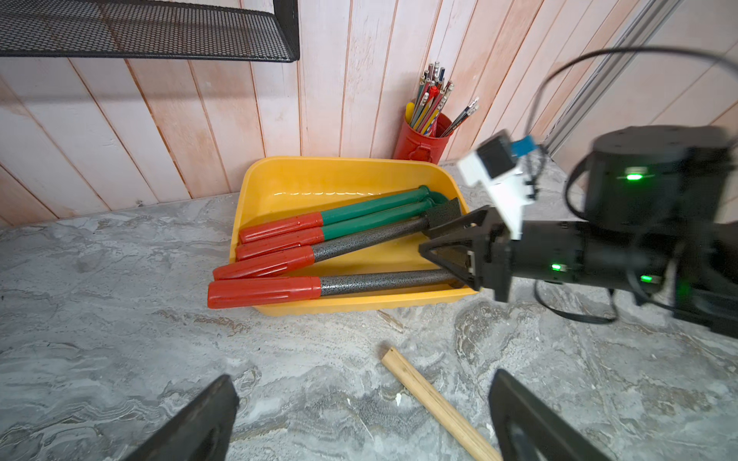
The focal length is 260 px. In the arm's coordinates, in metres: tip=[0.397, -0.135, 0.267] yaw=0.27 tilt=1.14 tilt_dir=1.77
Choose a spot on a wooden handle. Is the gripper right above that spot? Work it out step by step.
Wooden handle: at (396, 362)
Where the gripper would land: (332, 428)
Error right in the picture ≈ 0.075 m
Error up in the picture ≈ 0.063 m
Picture right, in the arm's axes = (cos(yaw), sin(yaw)) = (cos(0.27), sin(0.27)) = (0.964, 0.267)
Picture up, in the arm's axes = (-sin(yaw), cos(yaw)) = (-0.267, 0.964)
Move = error right × picture right + error up × picture up = 0.075 × (0.964, 0.267) + 0.063 × (-0.267, 0.964) = (0.055, 0.081) m
Target = tip + move = (0.397, -0.135) + (0.055, 0.081) = (0.452, -0.054) m
Length of the move = √(0.055² + 0.081²) = 0.098 m
Lined up (within 0.02 m)? 0.098 ≥ 0.02, so no
